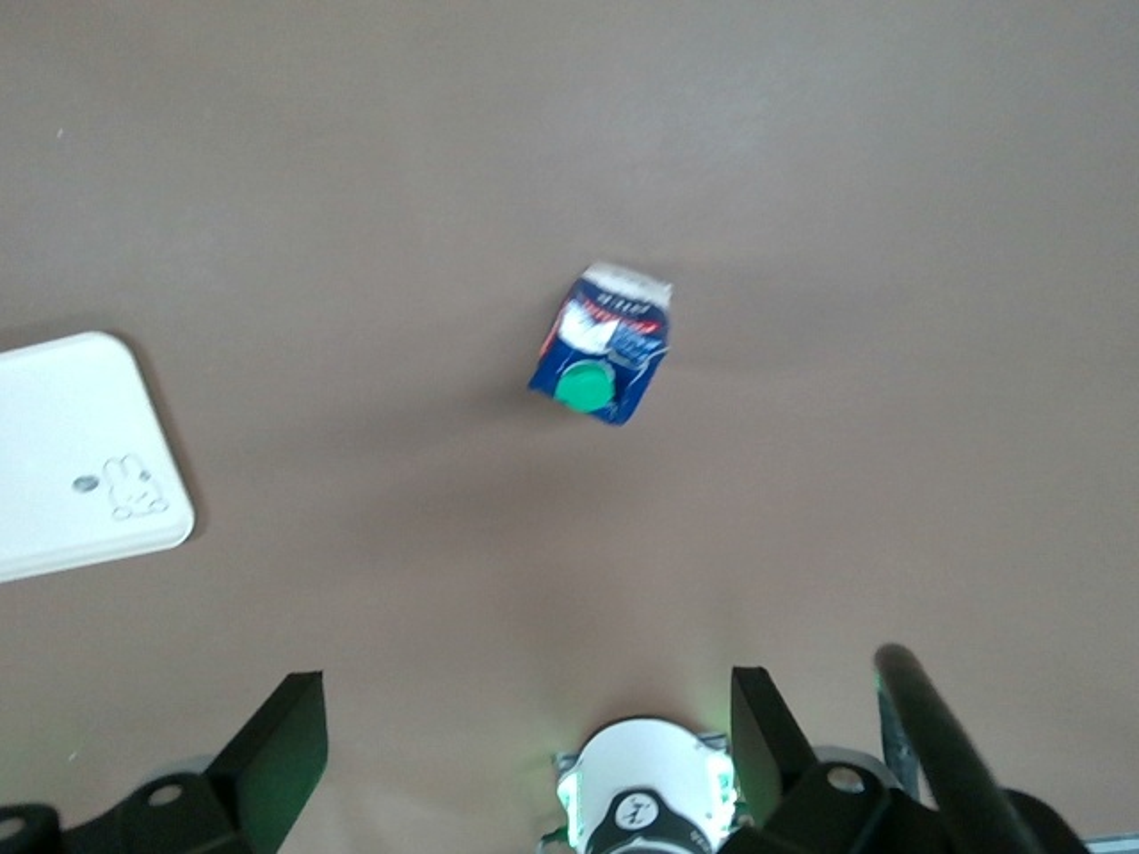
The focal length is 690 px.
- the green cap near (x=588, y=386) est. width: 3.4 cm
